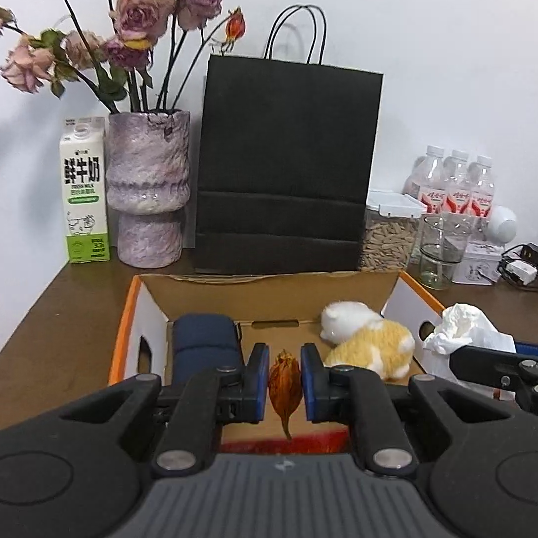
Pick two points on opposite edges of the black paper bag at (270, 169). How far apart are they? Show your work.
Actual size ≈ 25.1 cm
Edges: (198, 161), (368, 181)
Size in the image = √((368 − 198)² + (181 − 161)²) = 171 px
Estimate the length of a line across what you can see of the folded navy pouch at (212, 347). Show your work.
Actual size ≈ 7.0 cm
Edges: (172, 350), (241, 345)
Size in the image = √((241 − 172)² + (350 − 345)²) = 69 px
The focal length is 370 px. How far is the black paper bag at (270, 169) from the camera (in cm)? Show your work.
Depth = focal length × actual size ÷ size in the image = 370 × 25.1 ÷ 171 = 54.3 cm
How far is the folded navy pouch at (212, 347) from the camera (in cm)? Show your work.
Depth = focal length × actual size ÷ size in the image = 370 × 7.0 ÷ 69 = 37.5 cm
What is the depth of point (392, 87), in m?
0.592
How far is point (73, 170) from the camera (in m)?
0.487
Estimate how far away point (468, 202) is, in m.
0.653
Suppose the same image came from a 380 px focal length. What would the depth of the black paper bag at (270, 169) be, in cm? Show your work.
Depth = focal length × actual size ÷ size in the image = 380 × 25.1 ÷ 171 = 55.8 cm
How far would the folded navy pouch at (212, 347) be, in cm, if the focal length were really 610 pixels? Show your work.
Depth = focal length × actual size ÷ size in the image = 610 × 7.0 ÷ 69 = 61.9 cm
